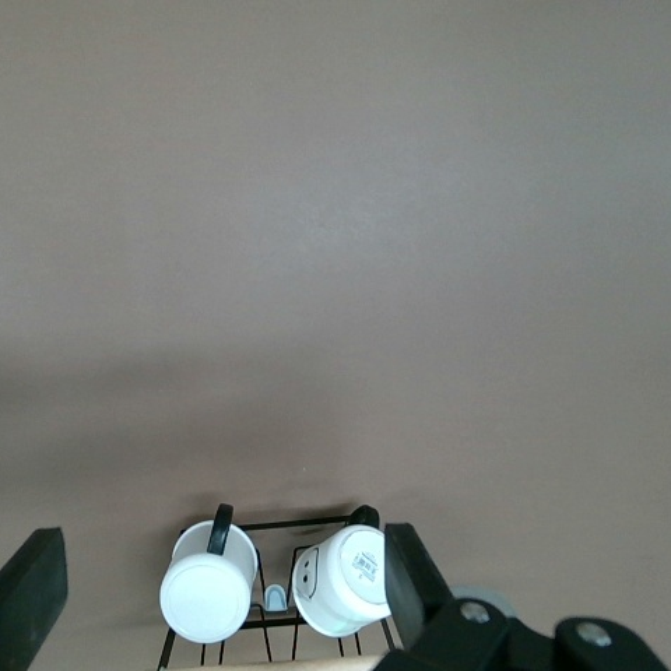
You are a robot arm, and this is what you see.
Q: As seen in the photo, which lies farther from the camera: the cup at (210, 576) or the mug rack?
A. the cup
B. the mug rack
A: B.
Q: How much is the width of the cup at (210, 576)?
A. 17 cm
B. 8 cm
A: B.
